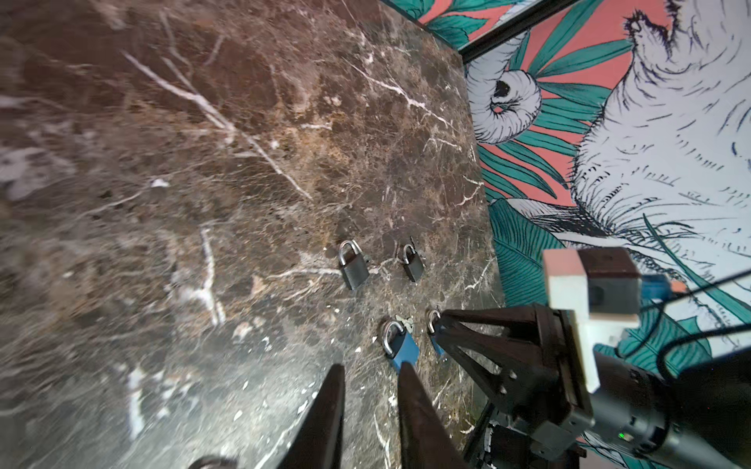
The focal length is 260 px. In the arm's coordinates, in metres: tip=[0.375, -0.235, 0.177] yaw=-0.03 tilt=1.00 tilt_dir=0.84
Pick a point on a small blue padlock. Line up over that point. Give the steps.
Small blue padlock: at (400, 347)
Spot straight below the gripper: (217, 332)
Offset right in the image ~ 0.212 m
Offset up in the image ~ -0.036 m
Image right, in the arm's axes = (cos(yaw), sin(yaw)) = (cos(-0.03), sin(-0.03)) = (1.000, -0.030)
Image up, in the arm's axes = (-sin(yaw), cos(yaw)) = (0.030, 1.000)
Move = offset right * image right + offset up * image up = 0.212 * (1.000, -0.030) + (-0.036) * (0.030, 1.000) = (0.211, -0.042) m
Goal = tip + move = (0.375, -0.235) + (0.211, -0.042) = (0.586, -0.277) m
Length of the move = sqrt(0.211**2 + (-0.042)**2) = 0.215 m
Lined up before moving (within 0.02 m)? 0.215 >= 0.02, so no
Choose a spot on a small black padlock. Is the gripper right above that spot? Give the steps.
Small black padlock: at (356, 272)
Spot straight below the gripper: (217, 332)
Offset right in the image ~ 0.136 m
Offset up in the image ~ 0.049 m
Image right, in the arm's axes = (cos(yaw), sin(yaw)) = (cos(-0.03), sin(-0.03)) = (1.000, -0.030)
Image up, in the arm's axes = (-sin(yaw), cos(yaw)) = (0.030, 1.000)
Move = offset right * image right + offset up * image up = 0.136 * (1.000, -0.030) + 0.049 * (0.030, 1.000) = (0.137, 0.045) m
Goal = tip + move = (0.375, -0.235) + (0.137, 0.045) = (0.512, -0.190) m
Length of the move = sqrt(0.137**2 + 0.045**2) = 0.144 m
Lined up (within 0.02 m)? 0.144 >= 0.02, so no
